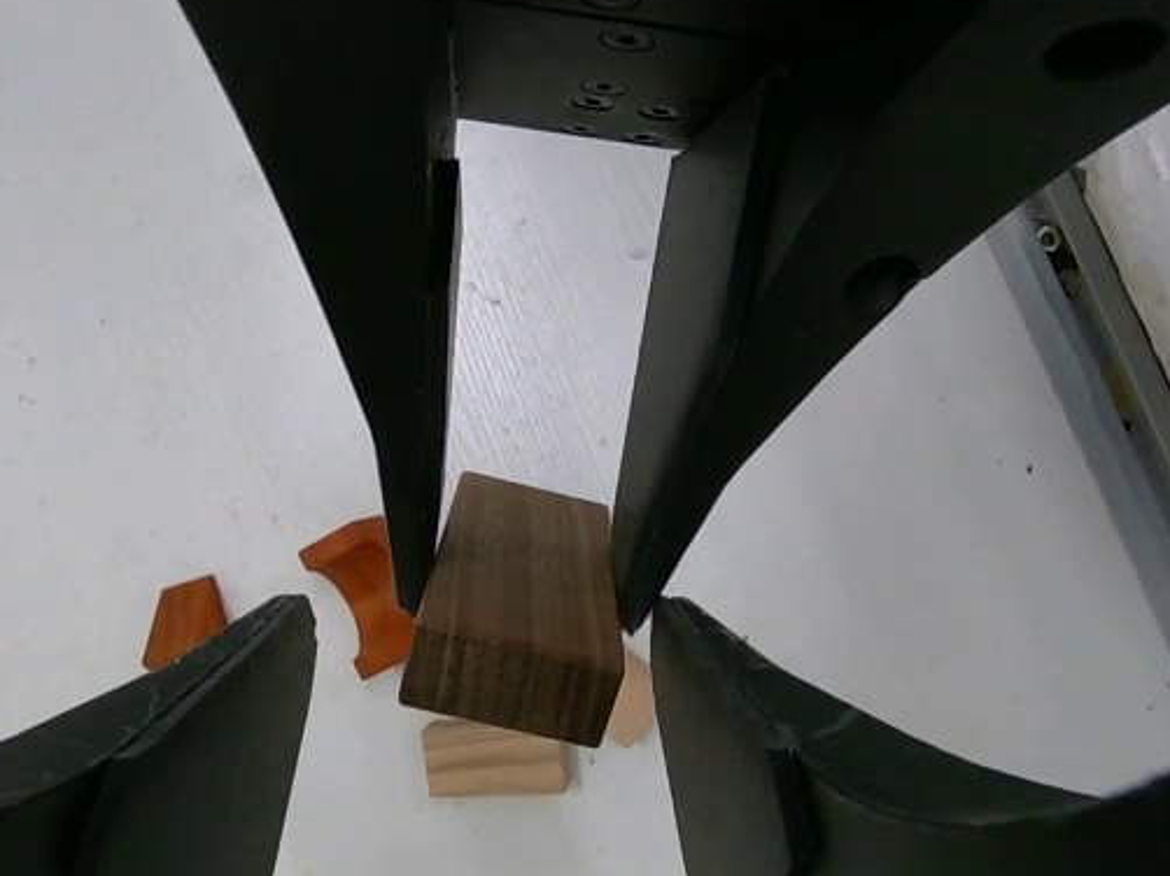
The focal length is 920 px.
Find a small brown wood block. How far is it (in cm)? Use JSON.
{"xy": [516, 651], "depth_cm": 12.9}
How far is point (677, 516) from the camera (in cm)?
12.9
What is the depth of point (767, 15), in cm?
9.3
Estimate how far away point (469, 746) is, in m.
0.378
